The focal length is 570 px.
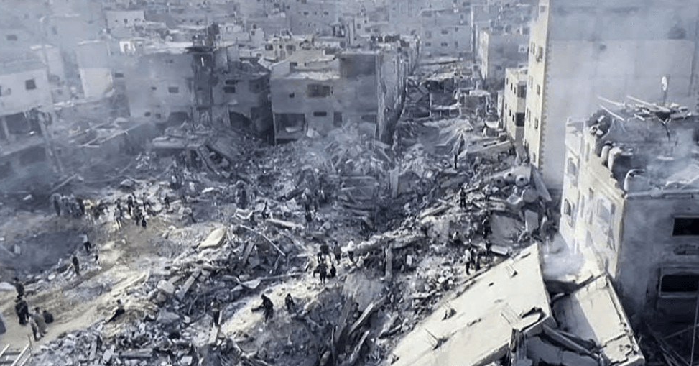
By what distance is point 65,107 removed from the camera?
5013 centimetres

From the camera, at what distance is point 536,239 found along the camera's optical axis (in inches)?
1015

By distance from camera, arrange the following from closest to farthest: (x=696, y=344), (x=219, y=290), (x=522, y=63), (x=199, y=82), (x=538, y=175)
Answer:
(x=696, y=344) → (x=219, y=290) → (x=538, y=175) → (x=199, y=82) → (x=522, y=63)

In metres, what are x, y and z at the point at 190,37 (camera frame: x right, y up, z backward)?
(-15.94, 14.51, -57.11)

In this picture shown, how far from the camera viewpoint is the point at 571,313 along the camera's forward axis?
18.2 m

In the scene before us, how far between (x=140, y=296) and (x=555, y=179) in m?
22.1

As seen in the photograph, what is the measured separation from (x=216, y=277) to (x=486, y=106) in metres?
30.2

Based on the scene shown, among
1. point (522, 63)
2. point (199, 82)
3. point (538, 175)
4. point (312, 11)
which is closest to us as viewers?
point (538, 175)

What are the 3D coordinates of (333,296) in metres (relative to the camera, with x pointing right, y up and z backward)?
(-0.62, -4.48, -22.58)

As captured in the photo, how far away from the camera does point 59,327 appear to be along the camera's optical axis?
21238 mm

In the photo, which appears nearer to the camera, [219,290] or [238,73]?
[219,290]

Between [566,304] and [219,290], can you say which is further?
[219,290]

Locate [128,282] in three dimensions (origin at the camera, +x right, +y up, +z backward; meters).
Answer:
(-9.46, -4.28, -24.60)

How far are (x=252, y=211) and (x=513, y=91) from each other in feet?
61.8

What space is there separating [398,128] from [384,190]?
12341 millimetres

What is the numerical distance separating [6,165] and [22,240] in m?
10.4

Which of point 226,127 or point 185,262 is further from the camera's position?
point 226,127

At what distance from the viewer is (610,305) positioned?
17.1m

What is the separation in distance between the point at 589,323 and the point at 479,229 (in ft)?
31.6

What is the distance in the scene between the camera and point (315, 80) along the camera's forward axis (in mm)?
40717

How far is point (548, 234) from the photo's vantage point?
26.0m

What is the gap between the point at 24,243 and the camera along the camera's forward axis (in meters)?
29.7

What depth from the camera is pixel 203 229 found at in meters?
29.8
